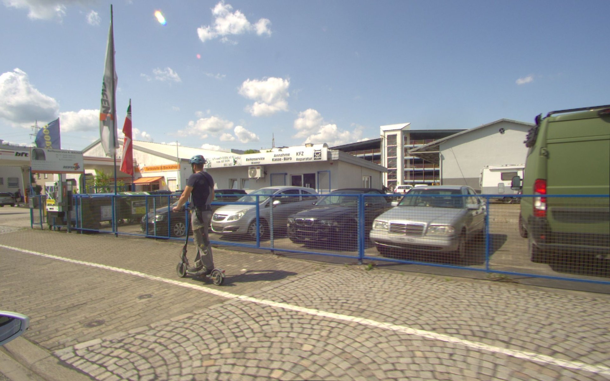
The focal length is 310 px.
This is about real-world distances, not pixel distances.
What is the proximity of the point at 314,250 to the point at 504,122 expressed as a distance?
2914cm

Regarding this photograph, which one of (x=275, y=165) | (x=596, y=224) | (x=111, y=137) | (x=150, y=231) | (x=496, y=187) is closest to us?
(x=596, y=224)

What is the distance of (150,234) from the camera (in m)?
8.88

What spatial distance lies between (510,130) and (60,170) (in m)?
33.2

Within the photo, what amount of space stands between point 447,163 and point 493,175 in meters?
8.37

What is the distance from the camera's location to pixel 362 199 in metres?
5.60

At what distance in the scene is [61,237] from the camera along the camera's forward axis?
9.82 meters

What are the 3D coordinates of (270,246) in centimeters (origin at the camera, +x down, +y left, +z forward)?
(117, 84, 749)

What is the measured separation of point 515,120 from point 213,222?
1242 inches

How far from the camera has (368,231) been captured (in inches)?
217

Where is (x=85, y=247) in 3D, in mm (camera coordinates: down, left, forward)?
(1260, 5669, 8049)

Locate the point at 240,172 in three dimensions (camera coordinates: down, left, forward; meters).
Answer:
(-1.44, 4.01, 19.36)

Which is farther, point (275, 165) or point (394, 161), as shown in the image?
point (394, 161)

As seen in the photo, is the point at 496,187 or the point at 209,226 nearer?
the point at 209,226

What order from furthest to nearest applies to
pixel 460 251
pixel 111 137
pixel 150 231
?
1. pixel 111 137
2. pixel 150 231
3. pixel 460 251

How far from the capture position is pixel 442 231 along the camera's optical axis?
563 centimetres

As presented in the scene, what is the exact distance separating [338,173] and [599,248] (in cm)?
1208

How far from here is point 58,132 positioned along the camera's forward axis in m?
20.1

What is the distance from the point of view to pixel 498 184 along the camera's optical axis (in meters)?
22.9

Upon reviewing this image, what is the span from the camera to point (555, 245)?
5007mm

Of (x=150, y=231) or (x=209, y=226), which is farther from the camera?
(x=150, y=231)

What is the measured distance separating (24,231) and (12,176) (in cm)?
5467

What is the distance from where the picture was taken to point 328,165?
16.3m
